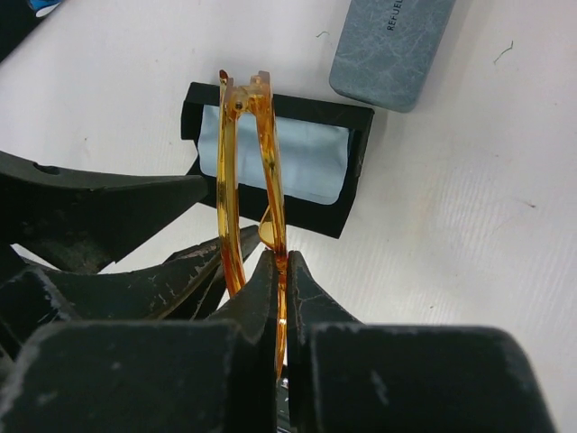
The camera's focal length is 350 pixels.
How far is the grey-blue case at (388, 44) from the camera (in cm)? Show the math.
Actual size ≈ 6.5 cm
Edge pixels: (343, 31), (433, 58)
Apparent size = √((433 - 343)² + (58 - 31)²) = 94 px
Distance = focal length · actual size / apparent size = 350 · 6.5 / 94 = 24.2 cm
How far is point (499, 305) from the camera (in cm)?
27.5
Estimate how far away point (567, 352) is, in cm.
26.4
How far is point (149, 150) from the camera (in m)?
0.365
